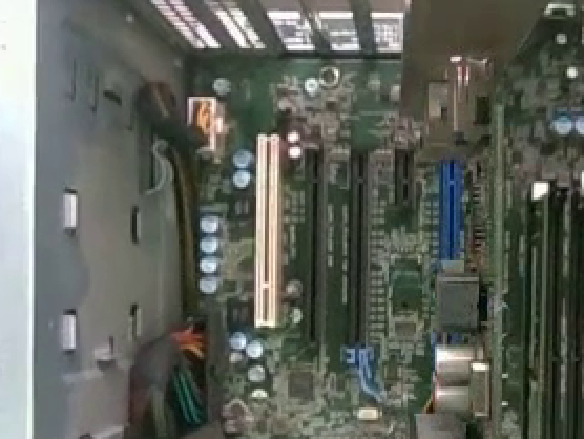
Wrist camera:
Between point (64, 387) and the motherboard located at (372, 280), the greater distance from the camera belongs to the motherboard located at (372, 280).
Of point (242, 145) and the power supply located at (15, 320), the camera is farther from point (242, 145).
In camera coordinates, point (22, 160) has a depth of 25.3 centimetres.
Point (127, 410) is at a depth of 32.0 centimetres.
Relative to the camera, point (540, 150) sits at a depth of 37.2 centimetres.
